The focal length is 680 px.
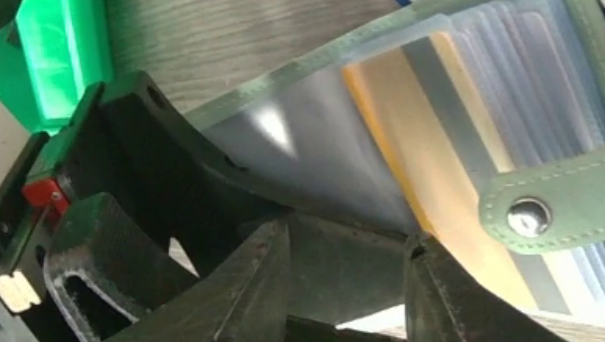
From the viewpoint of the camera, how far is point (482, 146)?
6.74 inches

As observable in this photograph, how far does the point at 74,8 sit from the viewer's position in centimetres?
26.5

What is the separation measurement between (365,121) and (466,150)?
38 mm

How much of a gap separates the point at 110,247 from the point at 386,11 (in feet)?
0.37

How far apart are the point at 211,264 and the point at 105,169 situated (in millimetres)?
49

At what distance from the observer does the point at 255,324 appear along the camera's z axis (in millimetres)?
99

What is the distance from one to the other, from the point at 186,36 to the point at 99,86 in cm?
8.8

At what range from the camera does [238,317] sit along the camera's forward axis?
0.09m

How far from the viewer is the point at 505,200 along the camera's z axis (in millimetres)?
168

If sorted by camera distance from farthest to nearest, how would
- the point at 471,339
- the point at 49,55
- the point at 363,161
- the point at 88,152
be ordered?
the point at 49,55
the point at 363,161
the point at 88,152
the point at 471,339

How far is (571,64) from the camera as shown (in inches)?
5.89

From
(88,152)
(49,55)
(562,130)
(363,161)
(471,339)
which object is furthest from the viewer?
(49,55)

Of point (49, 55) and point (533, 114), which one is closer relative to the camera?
point (533, 114)

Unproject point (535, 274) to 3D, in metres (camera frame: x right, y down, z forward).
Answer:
(0.062, 0.027, 0.176)

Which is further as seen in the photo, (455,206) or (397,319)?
(397,319)

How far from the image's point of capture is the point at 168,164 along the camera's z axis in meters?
0.20

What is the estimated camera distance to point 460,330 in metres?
0.09

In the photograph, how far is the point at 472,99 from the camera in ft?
0.55

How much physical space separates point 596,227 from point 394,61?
67 millimetres

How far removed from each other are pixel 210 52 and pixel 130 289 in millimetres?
158

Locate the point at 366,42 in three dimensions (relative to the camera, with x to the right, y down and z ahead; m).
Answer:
(0.019, -0.037, 0.192)

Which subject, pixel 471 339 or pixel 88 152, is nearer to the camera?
pixel 471 339

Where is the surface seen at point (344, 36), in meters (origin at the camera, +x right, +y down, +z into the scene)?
(0.013, -0.040, 0.199)
